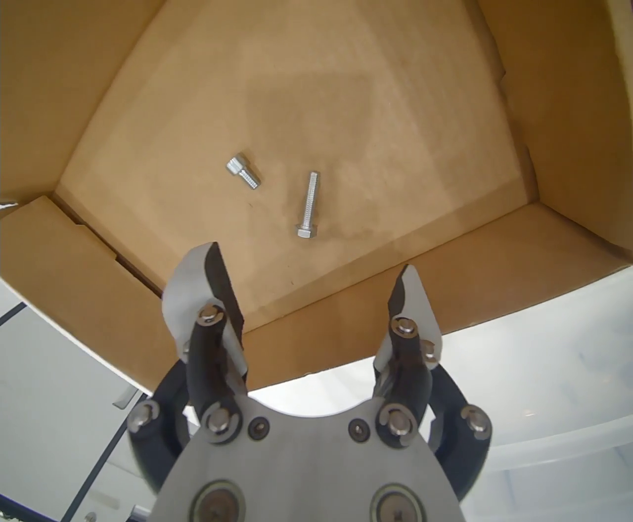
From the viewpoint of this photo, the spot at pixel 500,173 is 13 cm away.
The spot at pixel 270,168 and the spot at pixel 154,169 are 8 cm apart.
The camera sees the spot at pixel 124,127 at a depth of 15 cm.
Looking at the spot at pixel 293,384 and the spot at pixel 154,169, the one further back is the spot at pixel 293,384.
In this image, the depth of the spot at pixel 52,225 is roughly 18 cm.
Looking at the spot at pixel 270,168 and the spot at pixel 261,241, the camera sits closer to the spot at pixel 270,168.
